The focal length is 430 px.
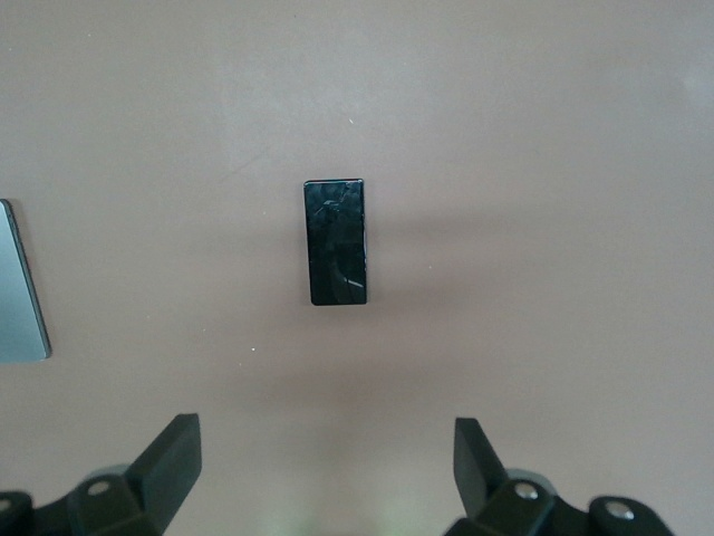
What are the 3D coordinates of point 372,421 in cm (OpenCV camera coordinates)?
(1.7, 21.2, 60.4)

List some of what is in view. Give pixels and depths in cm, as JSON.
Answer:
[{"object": "laptop", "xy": [17, 296], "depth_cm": 54.6}]

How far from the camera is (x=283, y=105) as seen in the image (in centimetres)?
50.0

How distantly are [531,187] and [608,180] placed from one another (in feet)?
0.31

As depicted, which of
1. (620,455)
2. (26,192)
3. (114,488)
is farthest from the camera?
(620,455)

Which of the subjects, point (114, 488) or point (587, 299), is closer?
point (114, 488)

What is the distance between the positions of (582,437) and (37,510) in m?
0.67

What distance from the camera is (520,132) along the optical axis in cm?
51.1

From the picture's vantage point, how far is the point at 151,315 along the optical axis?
1.841 feet

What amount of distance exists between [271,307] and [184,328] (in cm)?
12.0

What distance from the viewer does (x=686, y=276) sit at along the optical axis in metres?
0.56

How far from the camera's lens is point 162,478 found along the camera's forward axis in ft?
0.40

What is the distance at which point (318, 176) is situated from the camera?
52.2 cm

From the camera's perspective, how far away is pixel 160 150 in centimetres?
51.1

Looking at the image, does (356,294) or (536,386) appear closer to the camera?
(356,294)

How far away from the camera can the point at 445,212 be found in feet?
1.75

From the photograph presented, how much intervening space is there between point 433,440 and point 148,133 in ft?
1.79

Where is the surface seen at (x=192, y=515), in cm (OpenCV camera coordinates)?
(-25.0, 36.7, 64.0)
